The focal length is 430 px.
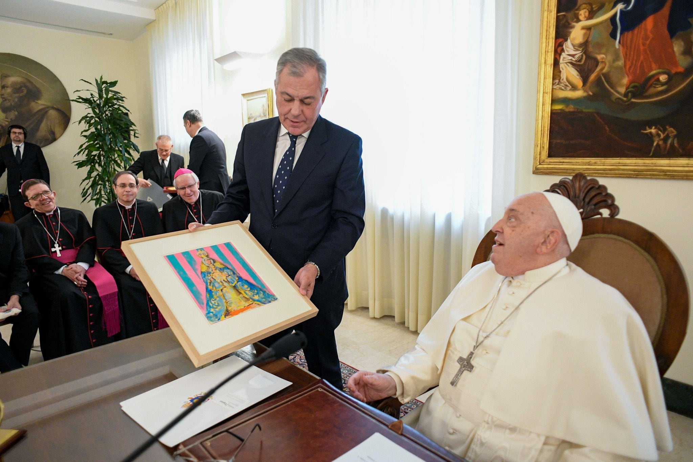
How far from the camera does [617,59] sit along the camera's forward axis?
247cm

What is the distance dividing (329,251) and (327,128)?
0.57 metres

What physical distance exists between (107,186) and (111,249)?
14.4 feet

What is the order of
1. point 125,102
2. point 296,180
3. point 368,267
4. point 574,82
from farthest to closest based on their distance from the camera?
1. point 125,102
2. point 368,267
3. point 574,82
4. point 296,180

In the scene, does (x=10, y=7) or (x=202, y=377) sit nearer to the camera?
(x=202, y=377)

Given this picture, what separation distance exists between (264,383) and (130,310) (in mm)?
2570

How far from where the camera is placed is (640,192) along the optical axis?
2.50m

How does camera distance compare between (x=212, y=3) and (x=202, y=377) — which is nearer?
(x=202, y=377)

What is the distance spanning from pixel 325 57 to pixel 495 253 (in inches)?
138

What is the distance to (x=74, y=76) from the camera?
8141 millimetres

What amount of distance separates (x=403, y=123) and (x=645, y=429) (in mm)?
3053

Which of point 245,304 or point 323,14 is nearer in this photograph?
point 245,304

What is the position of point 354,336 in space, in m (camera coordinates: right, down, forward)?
(0.07, 0.93, 3.74)

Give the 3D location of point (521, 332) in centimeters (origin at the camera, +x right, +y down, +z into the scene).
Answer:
(52, 30, 126)

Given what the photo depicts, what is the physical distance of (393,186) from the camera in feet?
12.8

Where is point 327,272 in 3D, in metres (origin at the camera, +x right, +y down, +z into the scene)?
(-0.08, 0.17, 1.76)

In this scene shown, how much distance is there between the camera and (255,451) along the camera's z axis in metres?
0.95

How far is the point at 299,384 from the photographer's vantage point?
1304mm

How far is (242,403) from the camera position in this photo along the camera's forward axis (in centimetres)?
118

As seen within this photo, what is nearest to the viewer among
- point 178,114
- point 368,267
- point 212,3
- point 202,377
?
point 202,377

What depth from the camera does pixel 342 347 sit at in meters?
3.51

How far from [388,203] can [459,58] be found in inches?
54.8

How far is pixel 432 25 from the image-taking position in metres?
3.37
